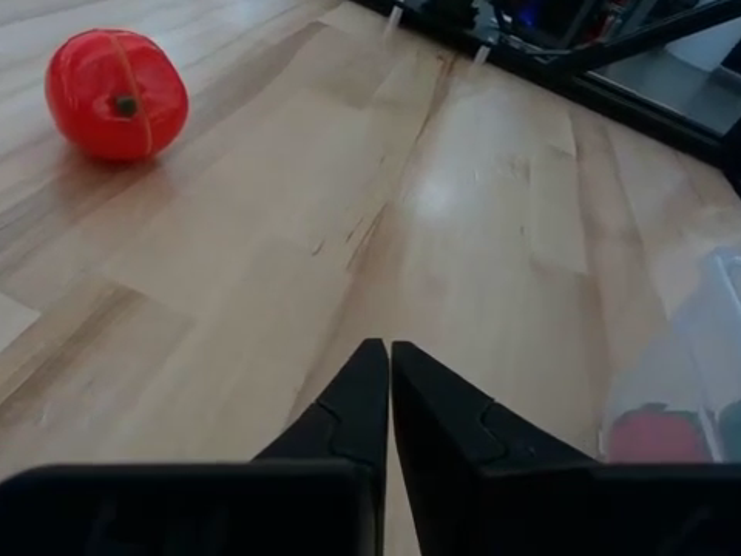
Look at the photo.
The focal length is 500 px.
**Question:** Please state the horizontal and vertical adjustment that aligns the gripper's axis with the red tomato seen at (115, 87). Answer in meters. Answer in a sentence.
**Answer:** The alignment correction needed for the red tomato seen at (115, 87) in the gripper's own frame is 0.11 m to the left and 0.06 m up.

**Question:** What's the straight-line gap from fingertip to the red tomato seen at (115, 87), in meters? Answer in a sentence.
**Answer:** The gap between the jaw tips and the red tomato seen at (115, 87) is about 0.18 m.

